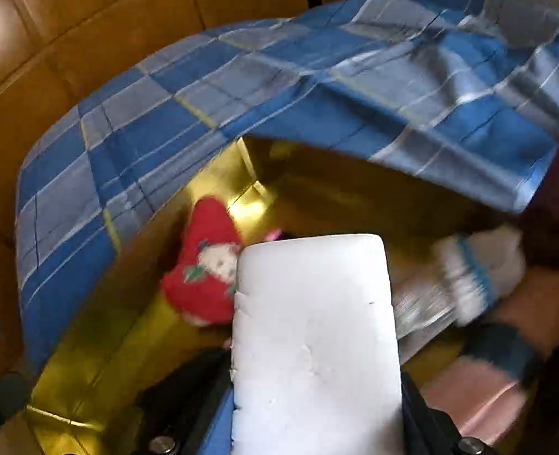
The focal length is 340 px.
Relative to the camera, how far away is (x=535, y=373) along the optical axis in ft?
0.395

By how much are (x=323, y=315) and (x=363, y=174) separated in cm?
14.1

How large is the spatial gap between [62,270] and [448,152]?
39.2cm

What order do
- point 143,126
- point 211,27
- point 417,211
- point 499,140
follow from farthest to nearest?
1. point 211,27
2. point 143,126
3. point 499,140
4. point 417,211

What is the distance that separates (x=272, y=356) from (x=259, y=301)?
0.81 inches

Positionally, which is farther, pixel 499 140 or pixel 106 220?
pixel 106 220

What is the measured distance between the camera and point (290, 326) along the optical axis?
0.360 ft

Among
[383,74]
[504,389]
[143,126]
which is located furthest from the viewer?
[143,126]

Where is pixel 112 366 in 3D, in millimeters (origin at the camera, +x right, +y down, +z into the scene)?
(-132, 99, 222)

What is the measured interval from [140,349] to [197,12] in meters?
0.887

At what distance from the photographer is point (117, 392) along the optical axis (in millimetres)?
212

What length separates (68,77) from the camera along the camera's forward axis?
2.119 feet

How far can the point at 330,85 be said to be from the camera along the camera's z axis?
368 mm

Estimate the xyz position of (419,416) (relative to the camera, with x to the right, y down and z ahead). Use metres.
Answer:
(0.041, 0.054, 0.082)

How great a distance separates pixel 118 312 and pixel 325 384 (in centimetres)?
18.6

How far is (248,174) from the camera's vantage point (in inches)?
11.49

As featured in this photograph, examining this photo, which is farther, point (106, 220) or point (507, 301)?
point (106, 220)

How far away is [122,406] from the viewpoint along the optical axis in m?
0.206

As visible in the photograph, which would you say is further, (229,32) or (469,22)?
(229,32)

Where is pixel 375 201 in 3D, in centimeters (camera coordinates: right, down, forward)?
(6.8, -1.9, 23.5)

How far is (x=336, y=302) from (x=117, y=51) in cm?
87.0

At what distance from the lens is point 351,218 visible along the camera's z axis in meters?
0.248

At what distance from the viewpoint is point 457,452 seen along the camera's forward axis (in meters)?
0.064
